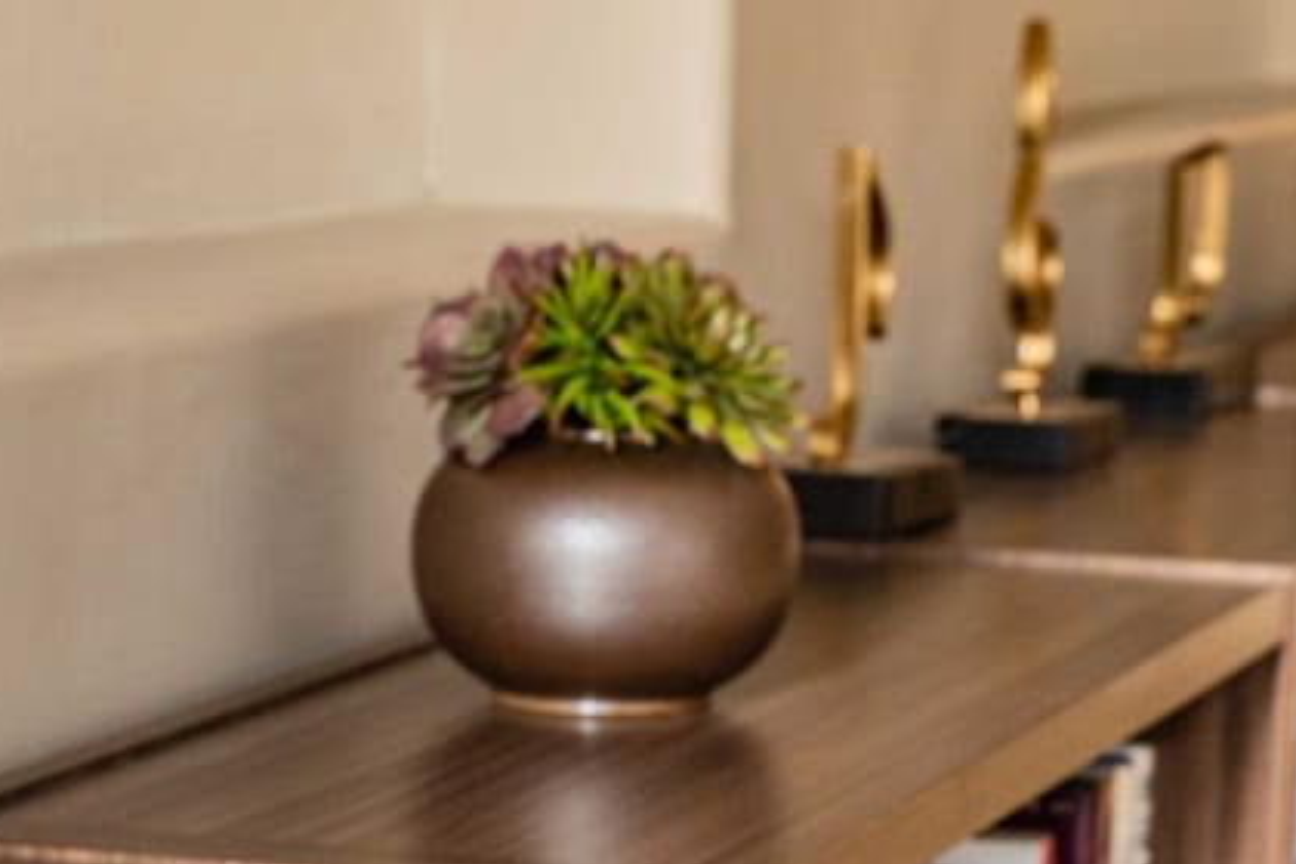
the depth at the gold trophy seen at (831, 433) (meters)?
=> 2.97 m
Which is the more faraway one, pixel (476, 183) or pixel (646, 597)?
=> Pixel (476, 183)
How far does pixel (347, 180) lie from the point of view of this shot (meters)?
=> 2.85 m
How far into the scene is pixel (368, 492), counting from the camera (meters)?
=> 2.59 m
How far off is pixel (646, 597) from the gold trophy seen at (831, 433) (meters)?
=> 0.68 m
